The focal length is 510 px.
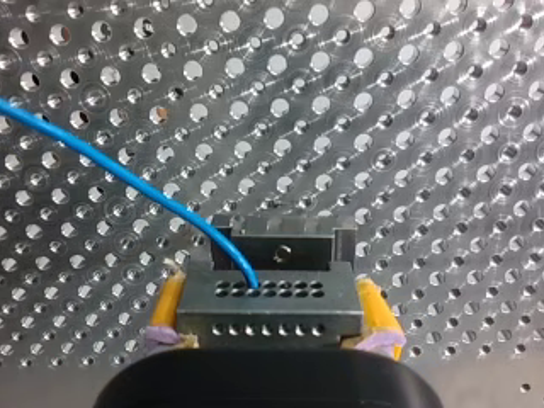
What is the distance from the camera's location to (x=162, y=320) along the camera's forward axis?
0.386 ft

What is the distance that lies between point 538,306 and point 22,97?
288 millimetres

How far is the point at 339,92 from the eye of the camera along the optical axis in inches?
9.46

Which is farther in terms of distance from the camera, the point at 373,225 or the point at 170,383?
the point at 373,225

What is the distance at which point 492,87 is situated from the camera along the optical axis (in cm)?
23.8

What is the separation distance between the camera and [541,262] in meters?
0.27

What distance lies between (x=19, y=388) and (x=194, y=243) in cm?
15.9

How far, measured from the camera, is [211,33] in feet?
0.76

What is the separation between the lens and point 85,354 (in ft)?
1.01

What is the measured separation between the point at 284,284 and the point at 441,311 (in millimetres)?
188

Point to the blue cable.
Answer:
(72, 145)

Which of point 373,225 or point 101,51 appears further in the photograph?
point 373,225

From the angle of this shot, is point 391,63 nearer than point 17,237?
Yes

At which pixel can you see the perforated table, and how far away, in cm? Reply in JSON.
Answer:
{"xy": [453, 128], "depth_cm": 24.5}

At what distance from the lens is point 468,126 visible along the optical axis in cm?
24.4

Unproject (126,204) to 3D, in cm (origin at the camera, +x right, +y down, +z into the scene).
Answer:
(-7.6, 0.0, 26.8)

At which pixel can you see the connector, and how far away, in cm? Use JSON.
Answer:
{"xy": [267, 294], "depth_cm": 12.2}

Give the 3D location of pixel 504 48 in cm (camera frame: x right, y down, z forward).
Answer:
(10.2, -6.8, 23.0)

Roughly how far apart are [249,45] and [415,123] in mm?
86

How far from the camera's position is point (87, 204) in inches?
10.59
